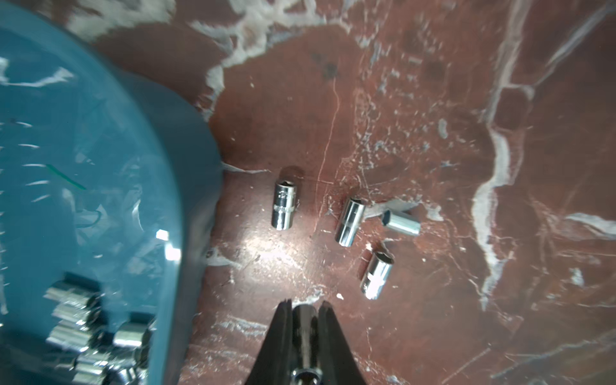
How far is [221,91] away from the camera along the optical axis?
0.380ft

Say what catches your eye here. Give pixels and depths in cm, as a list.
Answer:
- socket (303,330): 7.7 cm

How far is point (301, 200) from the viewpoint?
5.20 inches

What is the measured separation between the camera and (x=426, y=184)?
12.7 cm

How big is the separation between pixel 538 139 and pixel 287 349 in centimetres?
16.0

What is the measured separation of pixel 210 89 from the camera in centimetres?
11.6

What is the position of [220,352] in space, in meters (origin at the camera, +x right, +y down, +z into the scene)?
(-0.064, 0.119, 0.169)

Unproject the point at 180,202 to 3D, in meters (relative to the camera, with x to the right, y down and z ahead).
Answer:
(-0.035, 0.004, 0.062)

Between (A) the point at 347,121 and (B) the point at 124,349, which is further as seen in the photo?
(B) the point at 124,349

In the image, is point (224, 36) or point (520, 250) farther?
point (520, 250)

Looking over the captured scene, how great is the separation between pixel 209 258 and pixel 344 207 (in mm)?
95

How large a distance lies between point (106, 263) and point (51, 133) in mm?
80

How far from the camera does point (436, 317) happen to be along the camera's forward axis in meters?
0.15

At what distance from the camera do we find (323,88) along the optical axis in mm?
114

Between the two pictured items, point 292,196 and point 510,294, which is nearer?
point 292,196

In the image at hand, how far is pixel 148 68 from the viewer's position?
11.4cm

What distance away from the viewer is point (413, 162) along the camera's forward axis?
0.406 ft

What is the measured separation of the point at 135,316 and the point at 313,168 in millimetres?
164
